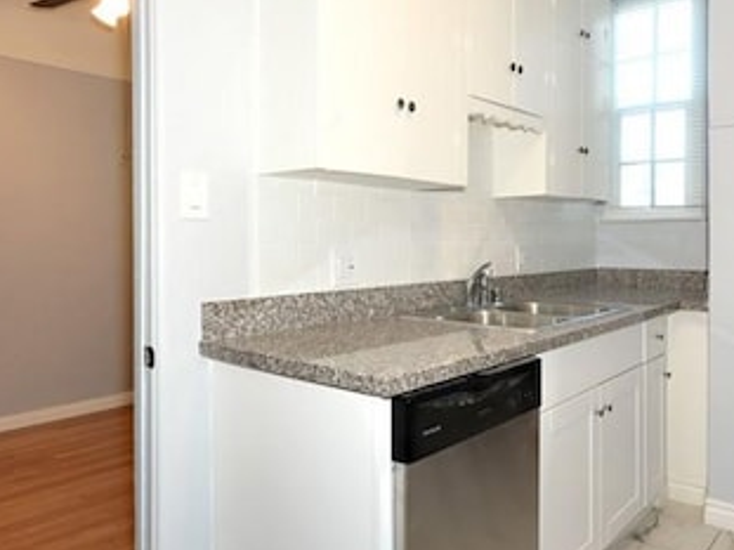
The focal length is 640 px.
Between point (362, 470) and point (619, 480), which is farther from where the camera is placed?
point (619, 480)

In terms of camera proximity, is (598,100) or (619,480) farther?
(598,100)

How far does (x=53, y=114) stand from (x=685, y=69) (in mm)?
4060

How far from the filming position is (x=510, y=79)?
2565 mm

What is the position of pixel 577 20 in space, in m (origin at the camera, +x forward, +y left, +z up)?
(3.02, -1.04, 1.26)

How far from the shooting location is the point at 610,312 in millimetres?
2396

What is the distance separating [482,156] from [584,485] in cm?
148

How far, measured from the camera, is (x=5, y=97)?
420cm

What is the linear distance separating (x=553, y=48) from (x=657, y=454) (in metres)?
1.86

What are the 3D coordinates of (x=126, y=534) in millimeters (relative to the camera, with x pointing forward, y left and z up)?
(2744, 977, -1053)

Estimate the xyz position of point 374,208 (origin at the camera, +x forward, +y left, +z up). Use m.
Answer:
(2.37, -0.03, 0.25)

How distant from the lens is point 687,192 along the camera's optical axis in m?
3.33

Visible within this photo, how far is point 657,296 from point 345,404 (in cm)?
225

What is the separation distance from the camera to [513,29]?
2567 millimetres

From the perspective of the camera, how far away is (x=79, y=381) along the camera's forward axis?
4.69 metres

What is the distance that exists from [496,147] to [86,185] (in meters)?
3.16

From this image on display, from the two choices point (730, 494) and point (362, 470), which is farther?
point (730, 494)

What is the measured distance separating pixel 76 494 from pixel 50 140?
250 cm

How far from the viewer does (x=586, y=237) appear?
11.9 ft

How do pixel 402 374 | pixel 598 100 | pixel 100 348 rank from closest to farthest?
pixel 402 374 → pixel 598 100 → pixel 100 348

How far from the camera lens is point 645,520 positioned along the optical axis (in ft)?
8.93

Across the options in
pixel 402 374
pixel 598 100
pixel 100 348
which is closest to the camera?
pixel 402 374

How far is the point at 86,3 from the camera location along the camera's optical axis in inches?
152
